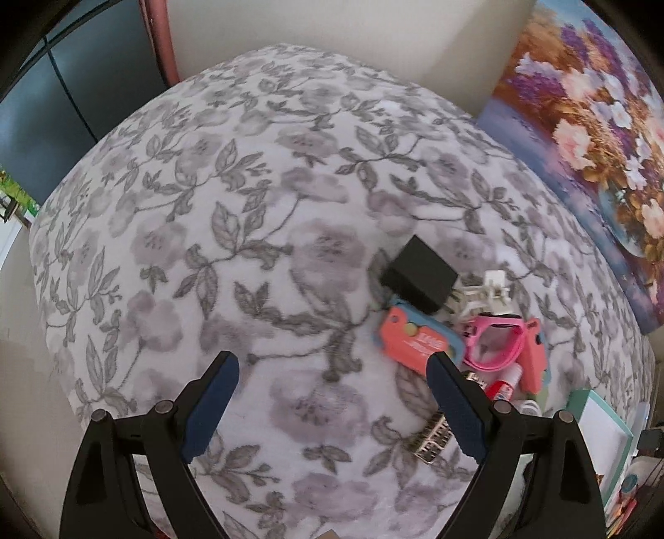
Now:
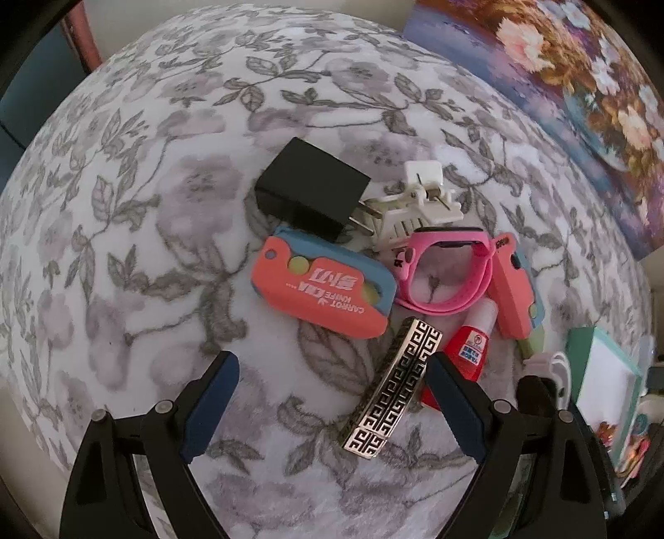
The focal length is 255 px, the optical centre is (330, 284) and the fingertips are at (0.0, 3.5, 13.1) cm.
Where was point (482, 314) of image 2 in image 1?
[512, 373]
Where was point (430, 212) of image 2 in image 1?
[495, 307]
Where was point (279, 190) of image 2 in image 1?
[405, 274]
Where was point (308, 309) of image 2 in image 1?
[413, 359]
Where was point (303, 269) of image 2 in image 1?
[413, 332]
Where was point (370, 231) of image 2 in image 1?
[451, 310]
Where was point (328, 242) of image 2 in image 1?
[425, 314]
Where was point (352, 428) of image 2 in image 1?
[423, 440]
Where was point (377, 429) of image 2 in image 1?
[438, 443]
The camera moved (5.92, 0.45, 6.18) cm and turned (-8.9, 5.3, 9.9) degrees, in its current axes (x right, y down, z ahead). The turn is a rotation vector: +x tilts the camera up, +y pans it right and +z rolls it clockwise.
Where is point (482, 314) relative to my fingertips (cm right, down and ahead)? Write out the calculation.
Same point in image 1: (512, 373)
Lens distortion: too large to triangulate
Depth by eye ≈ 13.2 cm
Right of the camera ≈ 9.0 cm
Down from the camera ≈ 1.7 cm
Offset = (right, down, depth) − fingertips = (9.0, 1.7, 13.2) − (0.0, 3.5, 13.1) = (9.0, -1.8, 0.1) cm
Between the fingers? no
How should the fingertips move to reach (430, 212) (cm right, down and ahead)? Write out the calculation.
Same point in image 1: (495, 307)
Lens distortion: too large to triangulate
Depth by eye ≈ 11.1 cm
Right of the camera ≈ 4.8 cm
Down from the camera ≈ -3.4 cm
Offset = (right, down, depth) − fingertips = (4.8, -3.4, 11.1) − (0.0, 3.5, 13.1) = (4.8, -6.9, -2.0) cm
Between the fingers? no
